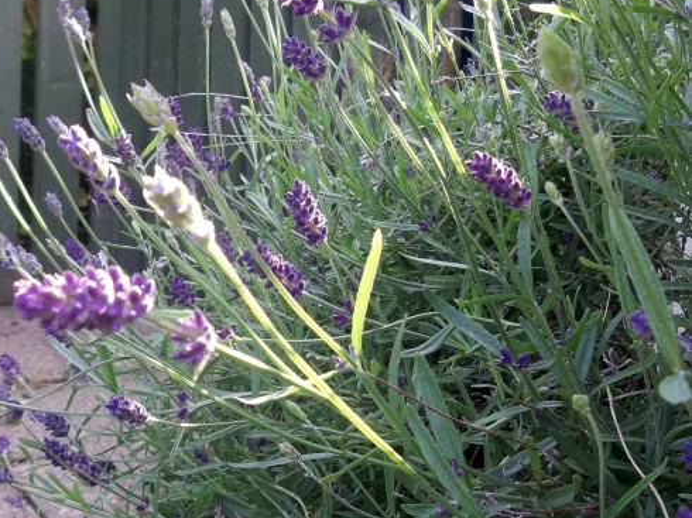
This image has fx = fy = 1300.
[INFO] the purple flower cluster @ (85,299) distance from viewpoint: 35.0 cm
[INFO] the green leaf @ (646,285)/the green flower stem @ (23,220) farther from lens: the green flower stem
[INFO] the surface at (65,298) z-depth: 35.0 cm
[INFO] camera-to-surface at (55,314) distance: 35.0 cm
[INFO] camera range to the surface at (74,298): 35.0 cm
